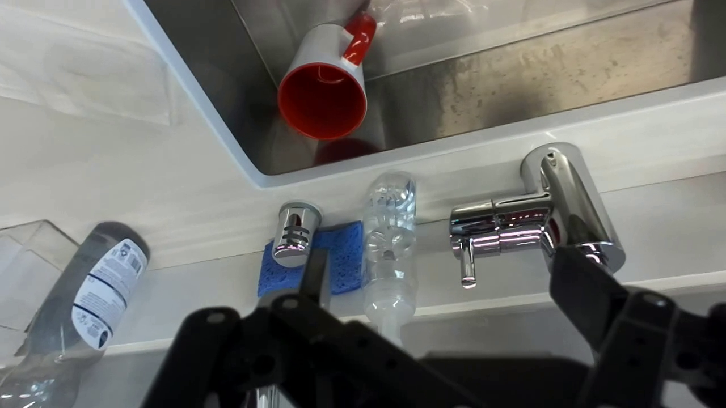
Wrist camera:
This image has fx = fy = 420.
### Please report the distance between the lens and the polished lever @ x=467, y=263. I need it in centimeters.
Roughly 30.0 cm.

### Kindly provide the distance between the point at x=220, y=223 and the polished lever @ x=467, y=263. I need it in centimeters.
Roughly 27.9 cm.

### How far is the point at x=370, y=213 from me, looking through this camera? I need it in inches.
Roughly 15.1 in.

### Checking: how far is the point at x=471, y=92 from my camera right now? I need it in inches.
Roughly 17.0 in.

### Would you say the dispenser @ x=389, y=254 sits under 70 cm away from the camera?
Yes.

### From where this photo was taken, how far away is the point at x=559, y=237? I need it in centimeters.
Roughly 30.9 cm.

